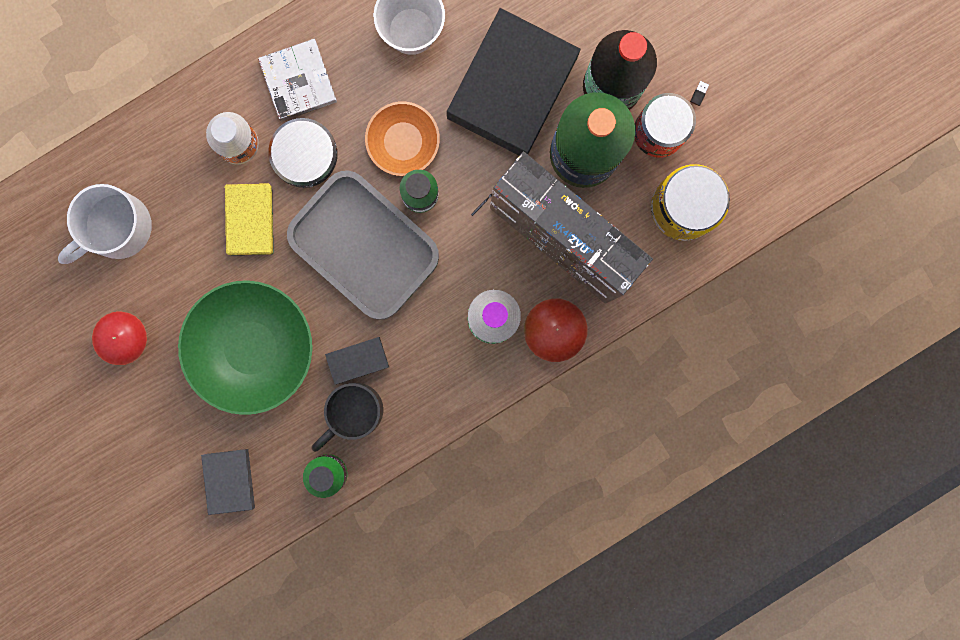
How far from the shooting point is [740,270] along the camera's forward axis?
3.185m

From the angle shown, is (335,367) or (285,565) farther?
(285,565)

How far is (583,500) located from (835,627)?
1.527 ft

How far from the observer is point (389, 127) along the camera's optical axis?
2434 millimetres

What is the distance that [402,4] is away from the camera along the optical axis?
241.5 centimetres

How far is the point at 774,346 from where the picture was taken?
318.2 centimetres

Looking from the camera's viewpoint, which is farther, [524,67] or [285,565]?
[285,565]

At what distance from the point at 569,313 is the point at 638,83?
0.306m

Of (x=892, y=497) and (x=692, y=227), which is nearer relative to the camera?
(x=892, y=497)

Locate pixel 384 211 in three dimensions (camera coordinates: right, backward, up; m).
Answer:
(-0.121, -2.433, 0.137)

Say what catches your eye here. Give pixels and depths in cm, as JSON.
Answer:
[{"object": "bottle", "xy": [591, 139], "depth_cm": 216.0}, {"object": "can", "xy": [664, 125], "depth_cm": 232.0}]

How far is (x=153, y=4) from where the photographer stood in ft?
10.458

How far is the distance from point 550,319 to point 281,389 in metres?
0.348

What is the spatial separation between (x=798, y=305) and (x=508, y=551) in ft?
2.065

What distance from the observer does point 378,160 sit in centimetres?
241.5

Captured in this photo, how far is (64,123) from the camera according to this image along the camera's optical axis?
318.1 centimetres

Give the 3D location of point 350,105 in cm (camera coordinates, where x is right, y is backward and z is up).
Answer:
(-16.4, -243.9, 27.2)

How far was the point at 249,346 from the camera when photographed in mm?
2426
